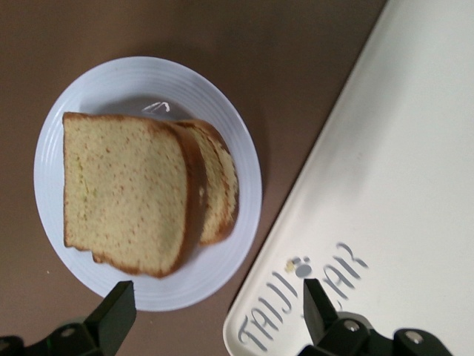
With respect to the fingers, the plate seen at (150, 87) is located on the left.
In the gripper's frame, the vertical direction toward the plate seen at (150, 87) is up.
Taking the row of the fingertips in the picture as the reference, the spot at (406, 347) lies below it.
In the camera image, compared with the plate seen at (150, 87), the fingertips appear lower.
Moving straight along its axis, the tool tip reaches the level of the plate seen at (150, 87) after 93 mm.
